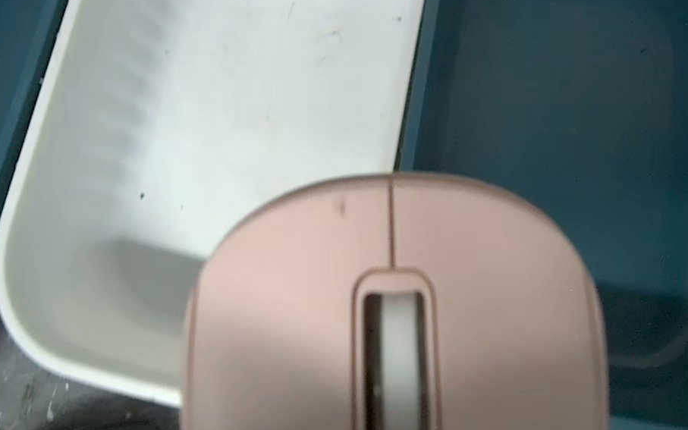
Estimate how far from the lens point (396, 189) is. 69mm
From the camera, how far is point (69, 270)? 269mm
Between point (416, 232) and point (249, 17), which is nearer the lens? point (416, 232)
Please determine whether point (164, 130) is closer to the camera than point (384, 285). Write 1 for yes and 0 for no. 0
